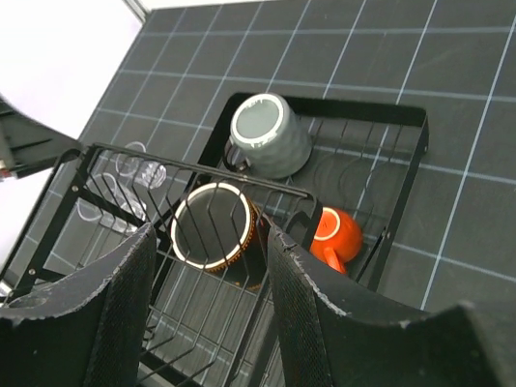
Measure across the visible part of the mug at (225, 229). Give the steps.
Actual size ≈ 9.2 cm
Edges: (208, 272), (241, 194)
Apparent size = sqrt((241 - 208)^2 + (272 - 194)^2) = 85 px
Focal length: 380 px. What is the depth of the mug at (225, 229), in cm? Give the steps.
Distance = focal length * actual size / apparent size = 380 * 9.2 / 85 = 41.1 cm
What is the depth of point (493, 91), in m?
0.468
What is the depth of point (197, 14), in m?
0.840
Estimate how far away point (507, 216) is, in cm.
40.8
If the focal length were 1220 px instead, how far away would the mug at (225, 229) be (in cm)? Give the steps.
Distance = focal length * actual size / apparent size = 1220 * 9.2 / 85 = 132.0 cm
